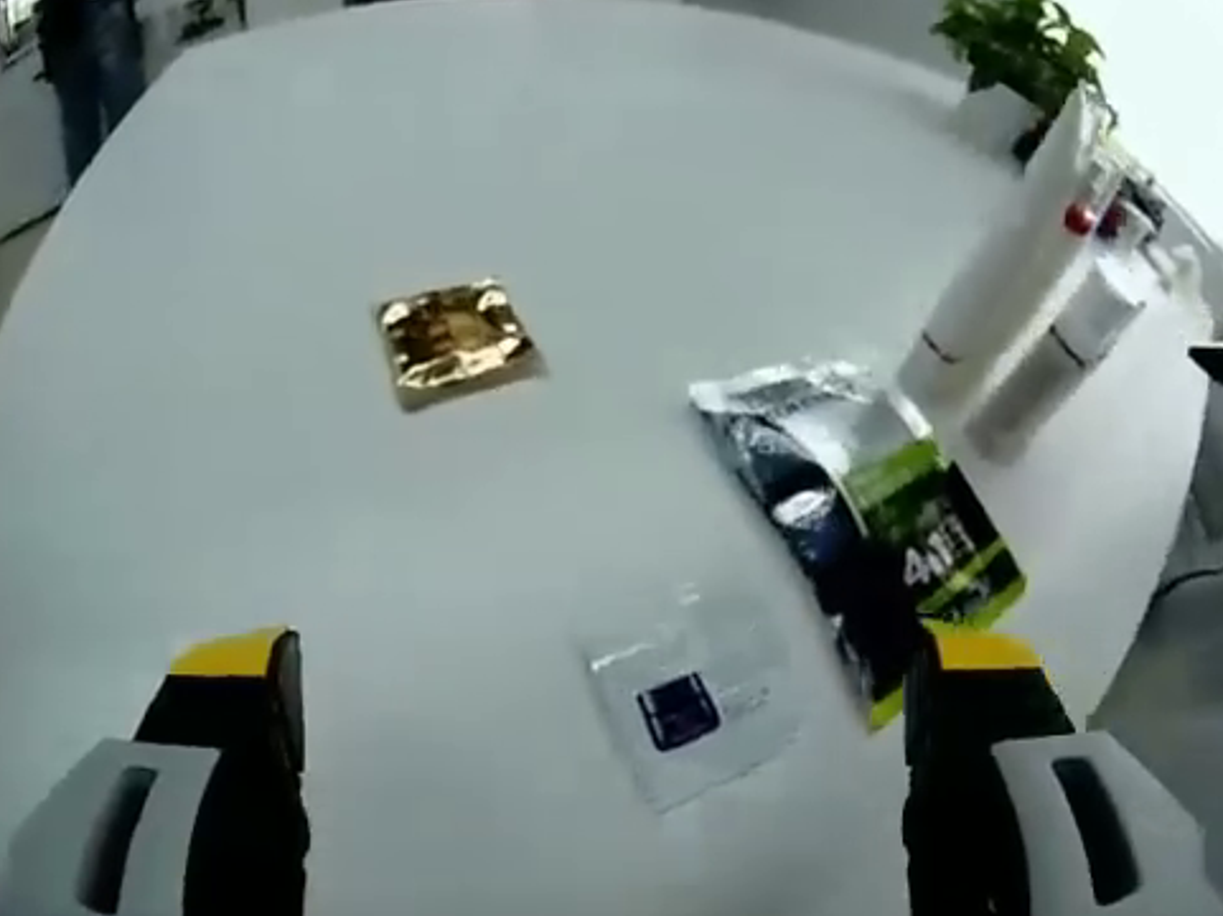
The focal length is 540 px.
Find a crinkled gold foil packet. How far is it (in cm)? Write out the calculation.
Pixel: (453, 339)
Edges: (389, 359), (518, 321)
Size in the image = √((518 − 389)² + (359 − 321)²) = 134 px
True size ≈ 6.1 cm
Depth = focal length × true size ÷ size in the image = 540 × 6.1 ÷ 134 = 24.6 cm
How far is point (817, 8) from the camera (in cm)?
205.2
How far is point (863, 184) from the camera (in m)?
0.41
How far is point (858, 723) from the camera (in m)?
0.15
